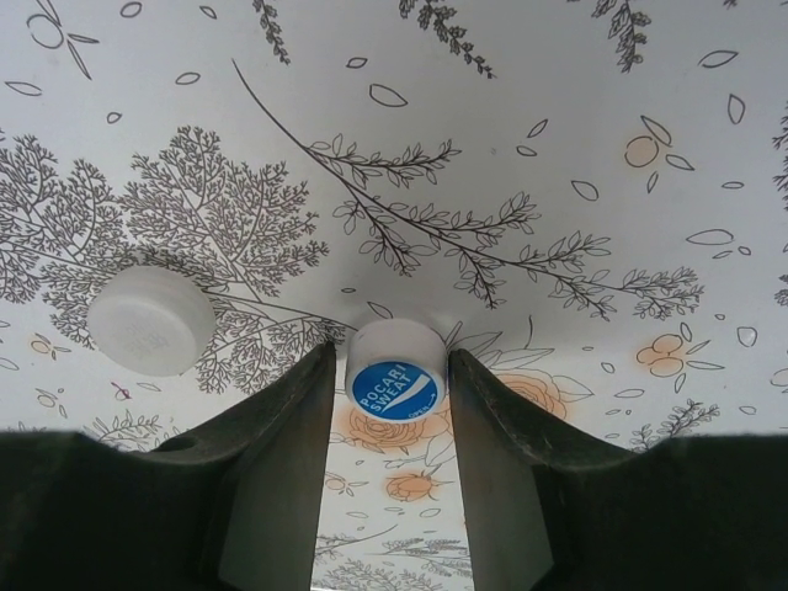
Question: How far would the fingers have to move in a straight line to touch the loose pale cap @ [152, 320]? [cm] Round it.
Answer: 7

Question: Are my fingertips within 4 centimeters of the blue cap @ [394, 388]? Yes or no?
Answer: Yes.

